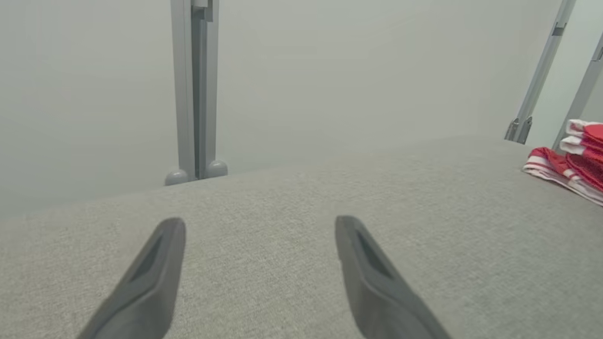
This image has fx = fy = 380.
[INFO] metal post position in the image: (200, 61)
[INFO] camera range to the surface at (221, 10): 565 mm
